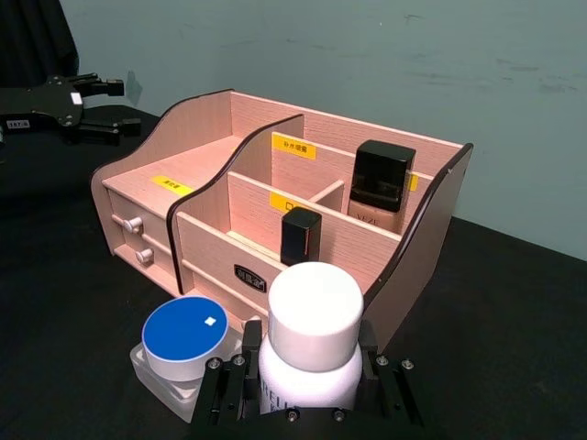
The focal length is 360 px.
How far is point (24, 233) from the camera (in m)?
0.40
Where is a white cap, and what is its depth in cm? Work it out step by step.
Pixel: (315, 298)
Edges: (314, 370), (316, 262)
Apparent size = √((316 − 314)² + (370 − 262)²) = 108 px
Actual size ≈ 3.8 cm
Distance from the camera = focal length × actual size / apparent size = 360 × 3.8 / 108 = 12.7 cm
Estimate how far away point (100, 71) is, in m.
0.86
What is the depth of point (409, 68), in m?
0.44
